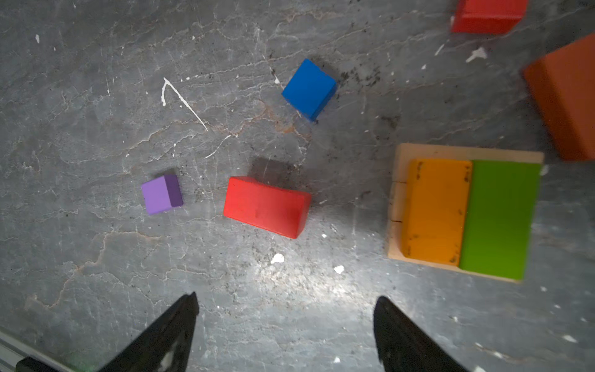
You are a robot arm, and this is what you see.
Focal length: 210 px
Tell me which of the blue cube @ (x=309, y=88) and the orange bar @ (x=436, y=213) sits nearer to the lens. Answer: I'd say the orange bar.
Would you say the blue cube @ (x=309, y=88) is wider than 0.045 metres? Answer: No.
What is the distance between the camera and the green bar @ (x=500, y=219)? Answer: 11.3 centimetres.
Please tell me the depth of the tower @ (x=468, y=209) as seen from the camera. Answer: 11.8 centimetres, roughly.
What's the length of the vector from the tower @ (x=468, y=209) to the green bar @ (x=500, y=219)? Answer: Looks like 1.5 centimetres.
